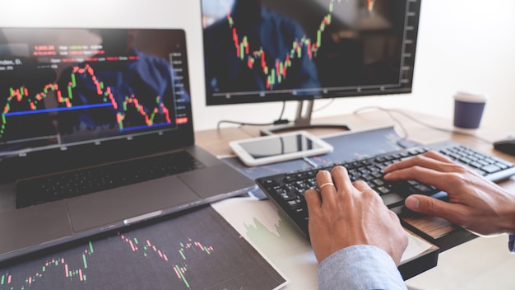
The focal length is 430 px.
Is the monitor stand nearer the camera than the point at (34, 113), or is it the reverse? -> the point at (34, 113)
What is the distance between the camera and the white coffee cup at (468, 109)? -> approximately 91.5 cm
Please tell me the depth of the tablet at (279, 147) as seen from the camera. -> approximately 78.8 cm
